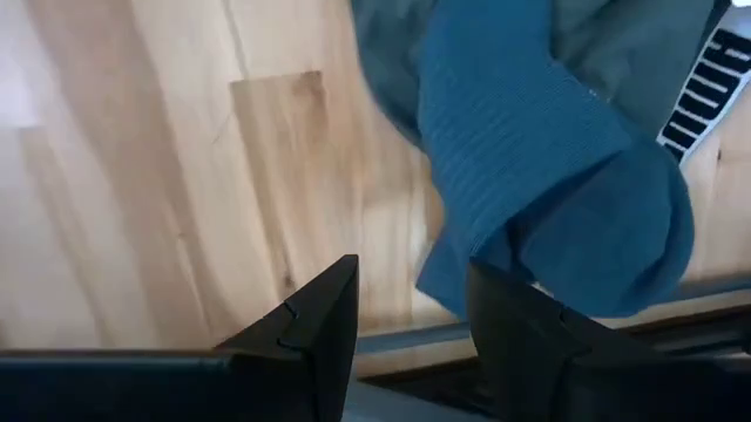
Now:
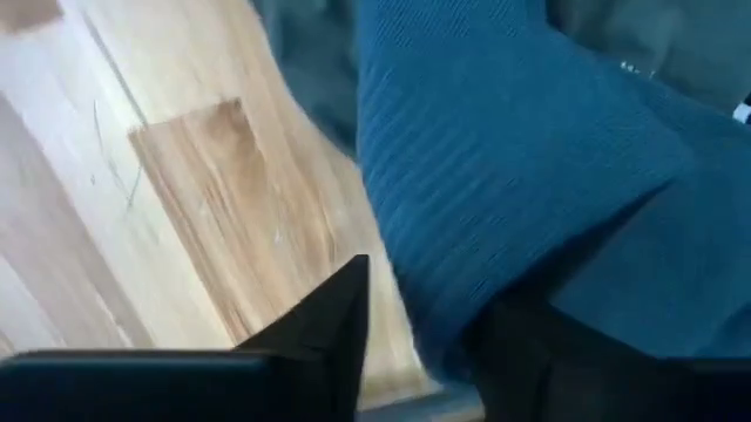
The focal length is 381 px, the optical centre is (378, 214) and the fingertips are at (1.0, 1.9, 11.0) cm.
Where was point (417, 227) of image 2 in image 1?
[469, 168]
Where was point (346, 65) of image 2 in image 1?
[406, 61]
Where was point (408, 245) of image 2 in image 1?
[461, 180]
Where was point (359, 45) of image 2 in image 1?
[425, 45]
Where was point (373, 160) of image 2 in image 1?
[431, 117]
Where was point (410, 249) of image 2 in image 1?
[461, 184]
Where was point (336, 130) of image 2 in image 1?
[389, 105]
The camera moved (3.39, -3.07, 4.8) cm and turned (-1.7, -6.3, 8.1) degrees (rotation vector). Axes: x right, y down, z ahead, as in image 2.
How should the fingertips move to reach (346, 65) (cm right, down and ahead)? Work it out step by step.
Same point in image 1: (406, 61)
Lens distortion: small
Corrected for the turn = (406, 61) rotated by (1.7, 6.3, -8.1) degrees = (426, 40)
Parallax in x = 426 − 346 = 80 px
Pixels from centre = 426 − 378 = 48 px
Depth = (focal length × move right − pixels from centre × move ahead) / parallax = (381 × 3.39 − 48 × 4.8) / 80 = (1291.59 − 230.4) / 80 = 1061.19 / 80 = 13.3 cm
Right of the camera = (x − centre x) × depth / focal length = (346 − 378) × 13.3 / 381 = -1.1 cm
Down from the camera = (y − centre y) × depth / focal length = (65 − 214) × 13.3 / 381 = -5.2 cm
Offset = (right, down, depth) − fingertips = (-1.1, -5.2, 13.3) − (1.0, 1.9, 11.0) = (-2.1, -7.1, 2.3) cm
Between the fingers? no
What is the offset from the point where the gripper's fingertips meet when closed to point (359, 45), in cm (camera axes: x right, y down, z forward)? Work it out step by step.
Same point in image 1: (425, 45)
Lens distortion: small
Corrected for the turn = (425, 45) rotated by (1.7, 6.3, -8.1) degrees = (443, 20)
Parallax in x = 443 − 359 = 84 px
Pixels from centre = 443 − 378 = 65 px
Depth = (focal length × move right − pixels from centre × move ahead) / parallax = (381 × 3.39 − 65 × 4.8) / 84 = (1291.59 − 312) / 84 = 979.59 / 84 = 11.7 cm
Right of the camera = (x − centre x) × depth / focal length = (359 − 378) × 11.7 / 381 = -0.6 cm
Down from the camera = (y − centre y) × depth / focal length = (45 − 214) × 11.7 / 381 = -5.2 cm
Offset = (right, down, depth) − fingertips = (-0.6, -5.2, 11.7) − (1.0, 1.9, 11.0) = (-1.6, -7.1, 0.7) cm
Between the fingers? no
